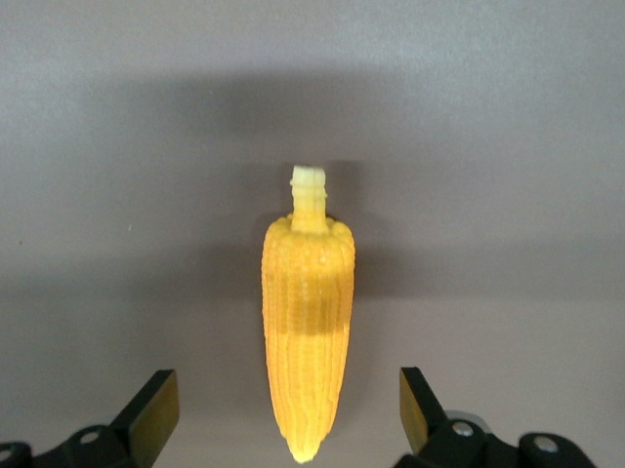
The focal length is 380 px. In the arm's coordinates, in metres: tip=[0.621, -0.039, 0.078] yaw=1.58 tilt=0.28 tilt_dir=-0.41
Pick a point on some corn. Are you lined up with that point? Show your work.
Corn: at (309, 251)
Going straight down, the gripper lands at: (302, 318)
Offset right in the image ≈ 0.003 m
Offset up in the image ≈ 0.037 m
Image right, in the arm's axes = (cos(yaw), sin(yaw)) = (cos(1.58), sin(1.58)) = (-0.009, 1.000)
Image up, in the arm's axes = (-sin(yaw), cos(yaw)) = (-1.000, -0.009)
Move = offset right × image right + offset up × image up = 0.003 × (-0.009, 1.000) + 0.037 × (-1.000, -0.009) = (-0.037, 0.003) m
Target = tip + move = (0.621, -0.039) + (-0.037, 0.003) = (0.584, -0.036) m
Length of the move = √((-0.037)² + 0.003²) = 0.037 m
Lined up (within 0.02 m)? 0.037 ≥ 0.02, so no
